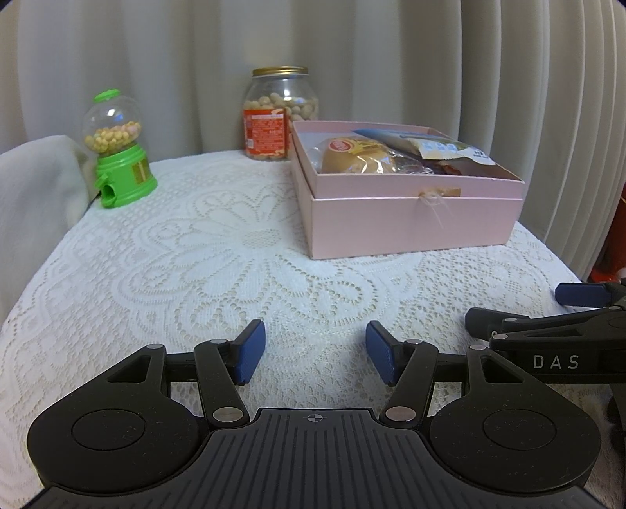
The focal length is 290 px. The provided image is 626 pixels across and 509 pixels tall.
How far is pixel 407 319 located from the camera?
177 millimetres

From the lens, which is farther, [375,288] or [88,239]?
[88,239]

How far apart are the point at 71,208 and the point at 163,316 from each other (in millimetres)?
249

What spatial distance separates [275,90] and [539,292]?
16.31 inches

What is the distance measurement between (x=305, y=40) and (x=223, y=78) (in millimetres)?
151

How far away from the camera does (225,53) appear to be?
0.375m

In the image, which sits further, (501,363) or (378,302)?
(378,302)

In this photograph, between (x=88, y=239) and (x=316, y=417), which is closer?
(x=316, y=417)

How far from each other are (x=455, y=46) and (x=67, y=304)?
0.620 meters

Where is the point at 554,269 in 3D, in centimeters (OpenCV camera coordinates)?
(23.5, 1.0, 21.9)

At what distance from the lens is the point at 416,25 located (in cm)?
38.0

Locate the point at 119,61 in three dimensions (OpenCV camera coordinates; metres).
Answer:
(-0.316, -0.322, 0.317)

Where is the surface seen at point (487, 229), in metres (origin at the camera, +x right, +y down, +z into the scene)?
(0.157, -0.027, 0.235)

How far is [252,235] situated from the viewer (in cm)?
25.3

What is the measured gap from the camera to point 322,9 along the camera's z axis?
35.4 cm

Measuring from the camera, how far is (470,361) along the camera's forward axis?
0.080m

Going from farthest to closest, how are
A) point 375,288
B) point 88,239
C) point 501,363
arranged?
point 88,239, point 375,288, point 501,363

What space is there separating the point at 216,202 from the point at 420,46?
0.451m

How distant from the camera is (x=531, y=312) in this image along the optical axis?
176 mm

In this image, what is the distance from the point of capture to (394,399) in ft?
0.222

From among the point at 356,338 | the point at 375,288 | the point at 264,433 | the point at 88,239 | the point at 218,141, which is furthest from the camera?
the point at 218,141

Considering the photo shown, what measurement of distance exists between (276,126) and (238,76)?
0.132 metres

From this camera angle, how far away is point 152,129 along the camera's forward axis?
41.6 cm
